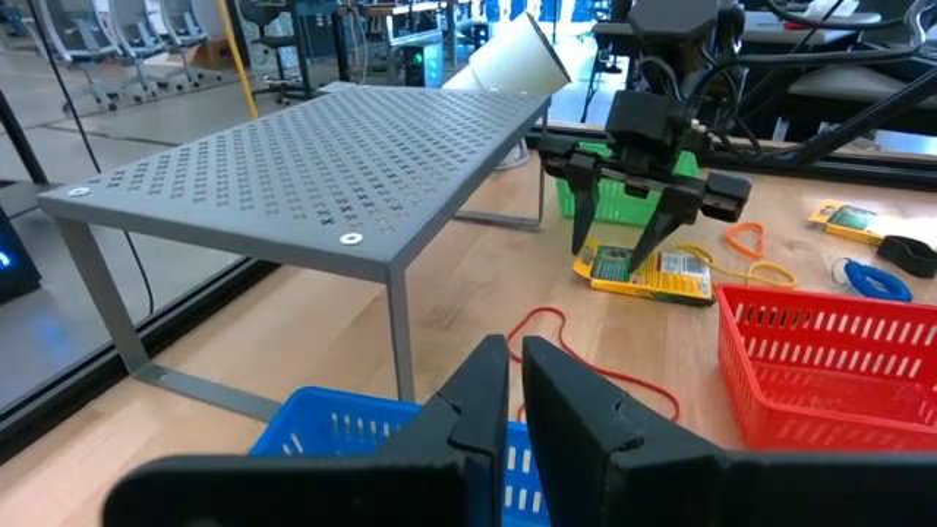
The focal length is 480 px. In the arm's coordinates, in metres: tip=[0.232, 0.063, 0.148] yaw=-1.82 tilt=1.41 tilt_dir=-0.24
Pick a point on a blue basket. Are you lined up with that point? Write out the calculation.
Blue basket: at (344, 431)
Going straight down, the gripper lands: below the image
Offset right in the image ≈ -0.075 m
Offset up in the image ≈ 0.079 m
Image right, in the arm's axes = (cos(yaw), sin(yaw)) = (cos(-1.82), sin(-1.82)) = (-0.247, -0.969)
Image up, in the arm's axes = (-sin(yaw), cos(yaw)) = (0.969, -0.247)
Move = offset right * image right + offset up * image up = -0.075 * (-0.247, -0.969) + 0.079 * (0.969, -0.247) = (0.095, 0.053) m
Target = tip + move = (0.232, 0.063) + (0.095, 0.053) = (0.327, 0.116) m
Distance to move = sqrt(0.095^2 + 0.053^2) = 0.109 m
Lined up (within 0.02 m)? 0.109 >= 0.02, so no
